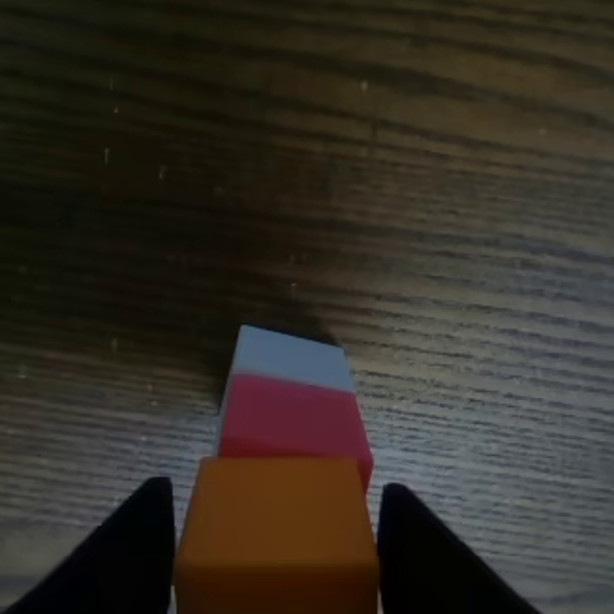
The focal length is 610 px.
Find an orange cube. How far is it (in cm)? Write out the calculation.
Position in the image: (275, 566)
Edges: (181, 544), (372, 544)
Apparent size = 372 - 181 = 191 px
True size ~ 2.5 cm
Distance from the camera = focal length * true size / apparent size = 610 * 2.5 / 191 = 8.0 cm
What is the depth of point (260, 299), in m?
0.147
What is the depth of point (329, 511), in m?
0.083
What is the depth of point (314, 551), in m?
0.076
